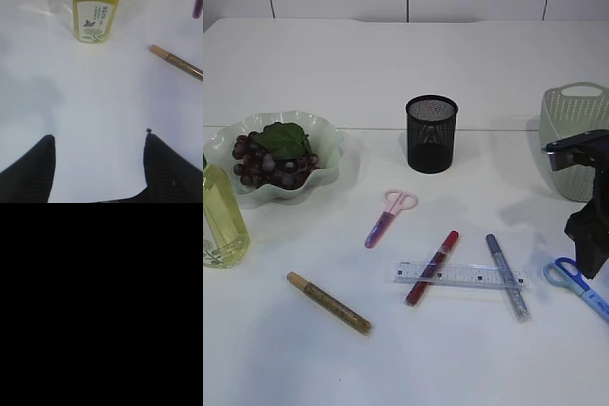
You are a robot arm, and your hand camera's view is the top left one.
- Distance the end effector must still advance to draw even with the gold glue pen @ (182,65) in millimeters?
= 258
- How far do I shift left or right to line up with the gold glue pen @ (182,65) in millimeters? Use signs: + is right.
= 146
